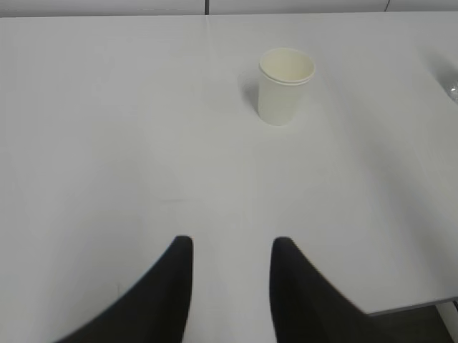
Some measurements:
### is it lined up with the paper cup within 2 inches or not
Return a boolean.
false

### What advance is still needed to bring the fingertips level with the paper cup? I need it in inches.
15.7 inches

